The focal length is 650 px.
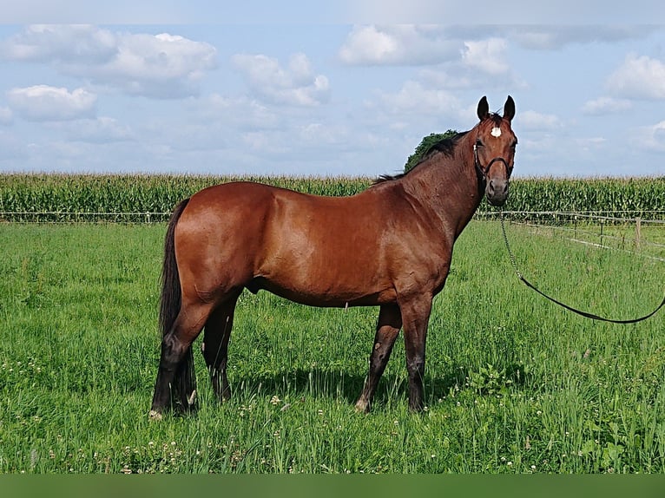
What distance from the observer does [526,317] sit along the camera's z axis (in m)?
8.42

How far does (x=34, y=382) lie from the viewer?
610 cm

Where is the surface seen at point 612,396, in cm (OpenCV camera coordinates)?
(226, 119, 525)

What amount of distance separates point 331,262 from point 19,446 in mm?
2663

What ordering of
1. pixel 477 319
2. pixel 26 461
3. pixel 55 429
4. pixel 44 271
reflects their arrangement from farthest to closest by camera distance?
pixel 44 271 → pixel 477 319 → pixel 55 429 → pixel 26 461

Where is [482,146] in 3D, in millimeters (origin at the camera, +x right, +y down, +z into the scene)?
(1266, -869, 5492)

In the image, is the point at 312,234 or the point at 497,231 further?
the point at 497,231

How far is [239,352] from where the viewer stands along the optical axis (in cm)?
731

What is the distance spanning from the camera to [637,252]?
15.1 meters

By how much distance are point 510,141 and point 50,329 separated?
6164 mm

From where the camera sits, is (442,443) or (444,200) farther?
(444,200)

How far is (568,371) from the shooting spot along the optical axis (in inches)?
238

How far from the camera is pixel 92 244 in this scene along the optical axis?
19.2 metres

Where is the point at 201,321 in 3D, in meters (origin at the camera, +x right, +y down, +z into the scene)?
(-1.07, 0.59, 5.31)

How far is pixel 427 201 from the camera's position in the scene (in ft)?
19.1

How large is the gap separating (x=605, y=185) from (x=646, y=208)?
2.85 meters

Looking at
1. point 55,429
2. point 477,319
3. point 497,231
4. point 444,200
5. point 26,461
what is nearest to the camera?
point 26,461

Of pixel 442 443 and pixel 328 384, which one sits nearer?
pixel 442 443

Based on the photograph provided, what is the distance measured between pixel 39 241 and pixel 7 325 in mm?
12440

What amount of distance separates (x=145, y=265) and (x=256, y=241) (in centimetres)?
998

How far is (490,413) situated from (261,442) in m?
1.86

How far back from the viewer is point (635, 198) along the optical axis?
4062 cm

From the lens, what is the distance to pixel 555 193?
41.5 metres
